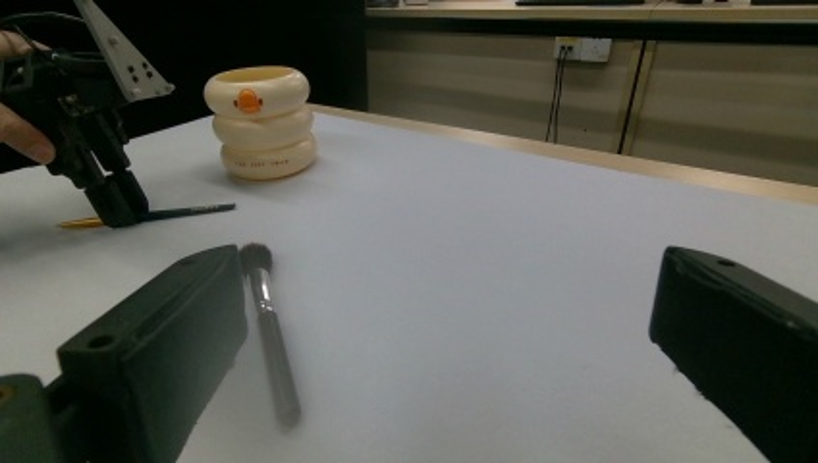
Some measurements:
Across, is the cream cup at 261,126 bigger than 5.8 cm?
yes
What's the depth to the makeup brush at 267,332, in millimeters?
Looks like 234 mm.
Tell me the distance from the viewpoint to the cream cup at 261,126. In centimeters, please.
Its depth is about 39.9 cm.
